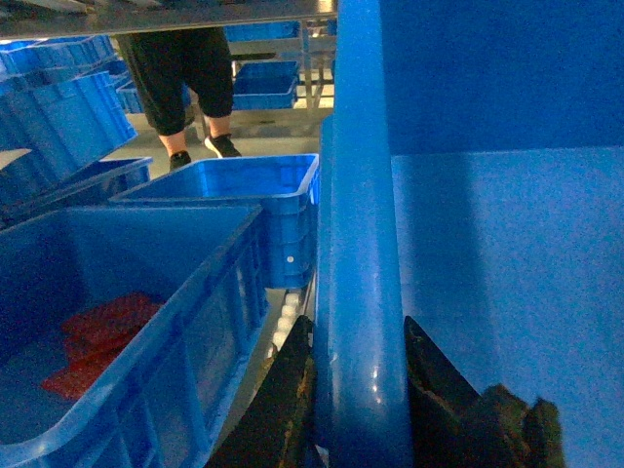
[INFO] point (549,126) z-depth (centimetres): 27.6
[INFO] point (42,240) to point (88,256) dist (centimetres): 7.6
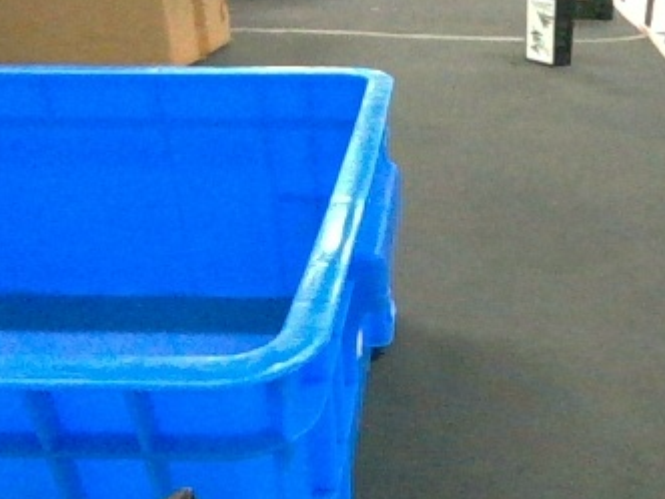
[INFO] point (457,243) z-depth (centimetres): 69.2
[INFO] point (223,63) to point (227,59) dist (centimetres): 3.2
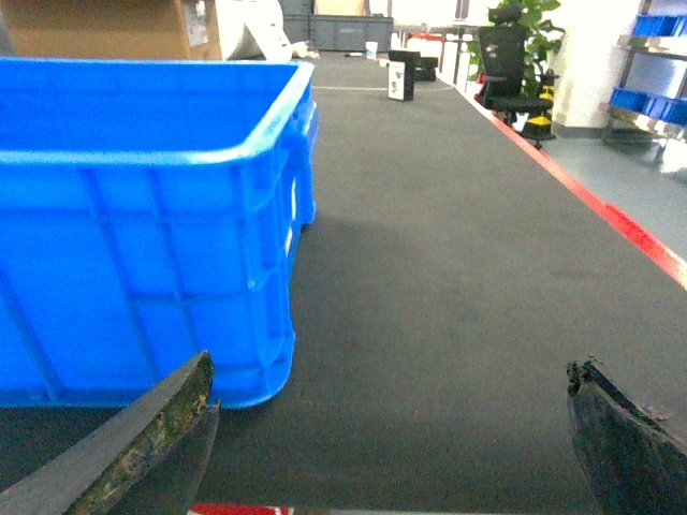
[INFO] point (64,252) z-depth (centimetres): 20.8
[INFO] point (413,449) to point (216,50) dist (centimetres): 128.3
